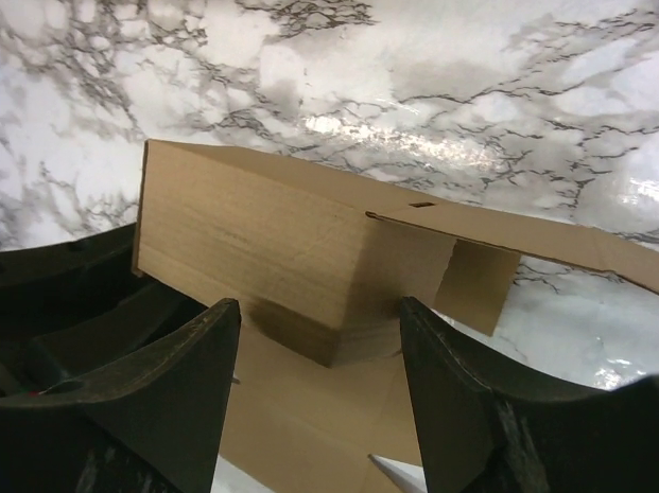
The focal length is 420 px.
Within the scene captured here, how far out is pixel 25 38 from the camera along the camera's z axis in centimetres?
38.3

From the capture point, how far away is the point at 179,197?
0.538ft

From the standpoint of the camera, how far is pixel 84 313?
0.19 metres

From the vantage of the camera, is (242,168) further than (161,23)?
No

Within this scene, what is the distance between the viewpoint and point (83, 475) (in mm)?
60

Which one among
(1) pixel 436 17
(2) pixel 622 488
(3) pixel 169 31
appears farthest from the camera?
(3) pixel 169 31

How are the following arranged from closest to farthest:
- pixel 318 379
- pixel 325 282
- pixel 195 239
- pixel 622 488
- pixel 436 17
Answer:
pixel 622 488 < pixel 325 282 < pixel 195 239 < pixel 436 17 < pixel 318 379

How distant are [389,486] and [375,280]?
0.570 ft

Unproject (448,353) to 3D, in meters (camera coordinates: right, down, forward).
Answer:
(0.026, 0.024, 0.091)

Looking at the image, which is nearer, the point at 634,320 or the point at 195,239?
the point at 195,239

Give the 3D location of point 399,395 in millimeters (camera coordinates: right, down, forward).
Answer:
(41, 87, 239)

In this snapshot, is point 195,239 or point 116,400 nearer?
point 116,400

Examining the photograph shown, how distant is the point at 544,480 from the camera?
52 millimetres

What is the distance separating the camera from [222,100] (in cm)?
28.1

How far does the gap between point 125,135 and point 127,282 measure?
176 mm

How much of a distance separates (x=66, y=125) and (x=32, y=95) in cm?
5.9

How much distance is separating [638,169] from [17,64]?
499 millimetres

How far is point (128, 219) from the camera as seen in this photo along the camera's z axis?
0.34m

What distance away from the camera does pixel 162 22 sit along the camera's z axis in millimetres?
300

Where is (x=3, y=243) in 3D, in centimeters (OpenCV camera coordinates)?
(-34.6, -0.3, 44.2)

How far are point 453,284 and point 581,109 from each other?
0.329 feet

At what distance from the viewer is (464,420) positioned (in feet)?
0.24

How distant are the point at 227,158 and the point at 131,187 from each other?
7.87 inches
